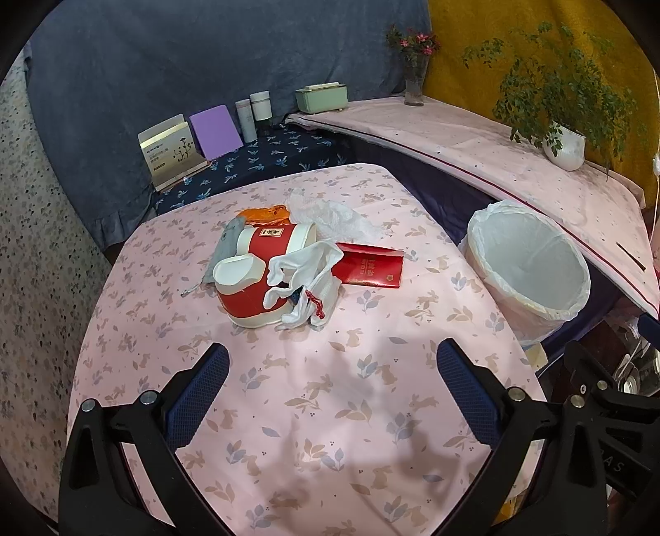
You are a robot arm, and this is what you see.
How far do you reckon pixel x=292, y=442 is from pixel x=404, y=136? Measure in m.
Approximately 0.701 m.

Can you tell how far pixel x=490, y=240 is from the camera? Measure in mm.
Approximately 440 mm.

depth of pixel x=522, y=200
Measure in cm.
Approximately 39.2 cm.

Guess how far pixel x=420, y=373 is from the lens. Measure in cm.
Approximately 23.5 cm.

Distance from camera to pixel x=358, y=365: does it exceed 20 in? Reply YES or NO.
NO.

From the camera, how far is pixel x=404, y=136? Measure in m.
Approximately 0.602 m.

